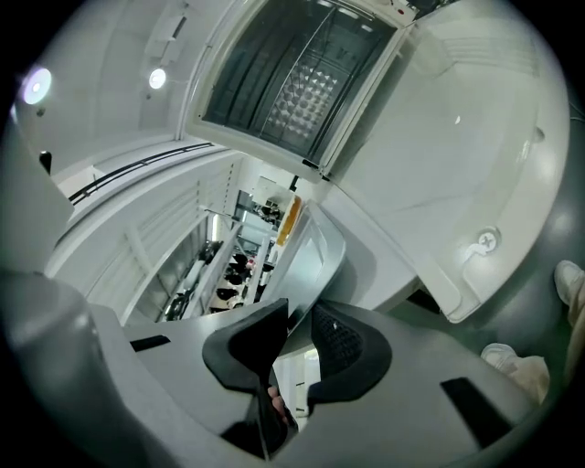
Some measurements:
Between pixel column 328, row 199 and pixel column 275, row 185, what's closest to the camera? Answer: pixel column 328, row 199
Quick one: depth of pixel column 186, row 301? Use centimetres. Answer: 81.2
distance camera pixel column 283, row 244
Use centimetres. Answer: 35.9
So how far away from us is pixel column 180, row 256 in this picture? Use centimetres. Answer: 115.0
Work out how far pixel column 276, row 161 is from the camera's viewpoint. Use centimetres. Answer: 19.3
Roughly how far is pixel column 275, row 185 from pixel column 180, row 256 in the actual scene? Use centimetres. Answer: 337.9
From the camera, how far is pixel column 281, row 188? Use centimetres. Answer: 407.9
need distance pixel column 328, row 199 to pixel column 276, row 161
Use centimetres. Answer: 9.9
